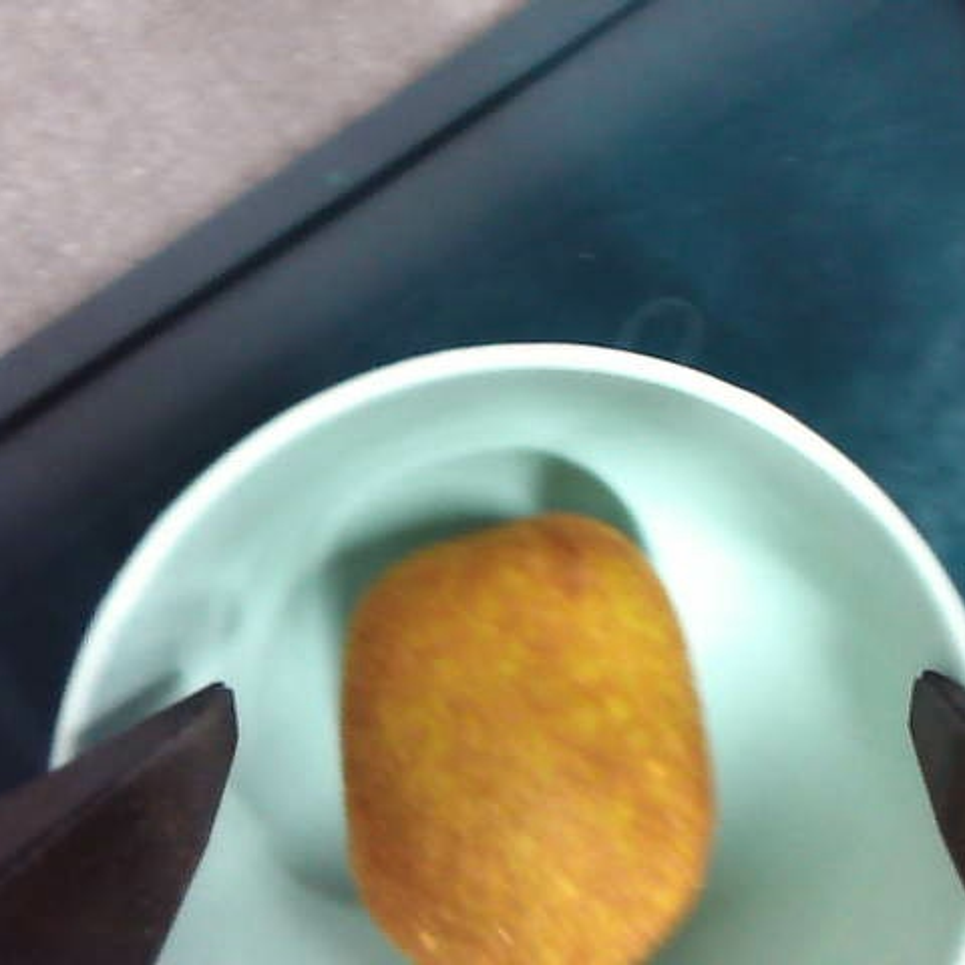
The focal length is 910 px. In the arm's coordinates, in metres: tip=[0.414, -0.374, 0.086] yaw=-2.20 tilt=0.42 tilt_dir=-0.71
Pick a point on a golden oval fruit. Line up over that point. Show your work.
Golden oval fruit: pixel (525, 734)
Where the gripper would land: (585, 698)
Offset right in the picture ≈ -0.008 m
Offset up in the picture ≈ -0.004 m
Picture right, in the arm's axes = (cos(yaw), sin(yaw)) = (cos(-2.20), sin(-2.20)) = (-0.589, -0.808)
Picture up, in the arm's axes = (-sin(yaw), cos(yaw)) = (0.808, -0.589)
Move = offset right · picture right + offset up · picture up = -0.008 · (-0.589, -0.808) + (-0.004) · (0.808, -0.589) = (0.001, 0.009) m
Target = tip + move = (0.414, -0.374) + (0.001, 0.009) = (0.415, -0.365) m
Distance to move = √(0.001² + 0.009²) = 0.009 m
Lined up before moving (within 0.02 m)? 0.009 < 0.02, so yes
